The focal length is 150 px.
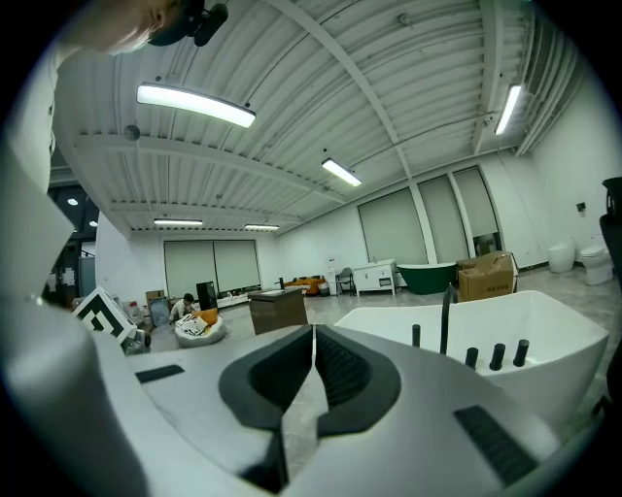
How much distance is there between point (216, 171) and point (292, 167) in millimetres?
1397

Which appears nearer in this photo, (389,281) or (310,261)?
(389,281)

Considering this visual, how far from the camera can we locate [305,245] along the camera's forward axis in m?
5.712

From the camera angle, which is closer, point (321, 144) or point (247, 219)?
point (321, 144)

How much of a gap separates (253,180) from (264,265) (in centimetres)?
408.1

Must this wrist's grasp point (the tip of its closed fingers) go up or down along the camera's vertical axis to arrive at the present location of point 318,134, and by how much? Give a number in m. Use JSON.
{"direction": "up", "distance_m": 1.823}

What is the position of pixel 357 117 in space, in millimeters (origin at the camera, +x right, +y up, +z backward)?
(602, 1890, -1591)

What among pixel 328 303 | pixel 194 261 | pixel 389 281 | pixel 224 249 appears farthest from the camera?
pixel 224 249

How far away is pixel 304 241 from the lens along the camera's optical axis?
574.9 centimetres

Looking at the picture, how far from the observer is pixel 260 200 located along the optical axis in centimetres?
362.9

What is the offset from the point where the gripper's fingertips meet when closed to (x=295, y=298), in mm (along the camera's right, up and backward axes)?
(-239, -571, -1807)

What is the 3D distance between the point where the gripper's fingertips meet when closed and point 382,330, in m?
1.283

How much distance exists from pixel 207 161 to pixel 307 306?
3.722 metres

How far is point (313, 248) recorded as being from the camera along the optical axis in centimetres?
547.0

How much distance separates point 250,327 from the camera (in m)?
2.656

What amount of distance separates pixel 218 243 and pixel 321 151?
196.57 inches

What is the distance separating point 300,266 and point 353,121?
16.530ft

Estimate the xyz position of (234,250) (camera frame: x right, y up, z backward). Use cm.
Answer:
(-322.4, 5.1, -552.7)

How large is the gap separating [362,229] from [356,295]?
1.936 metres

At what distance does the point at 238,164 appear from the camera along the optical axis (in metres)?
1.917

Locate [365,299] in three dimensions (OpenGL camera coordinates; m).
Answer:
(1.254, -1.150, -3.369)

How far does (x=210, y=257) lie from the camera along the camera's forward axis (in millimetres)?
4860

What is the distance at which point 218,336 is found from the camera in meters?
2.076

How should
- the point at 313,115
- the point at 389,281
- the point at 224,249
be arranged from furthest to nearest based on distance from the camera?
the point at 224,249
the point at 389,281
the point at 313,115

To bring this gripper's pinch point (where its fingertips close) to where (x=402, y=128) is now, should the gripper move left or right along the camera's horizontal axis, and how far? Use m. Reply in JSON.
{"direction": "right", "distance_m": 1.462}

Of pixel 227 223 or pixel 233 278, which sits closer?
pixel 227 223

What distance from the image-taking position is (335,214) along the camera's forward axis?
15.760 ft
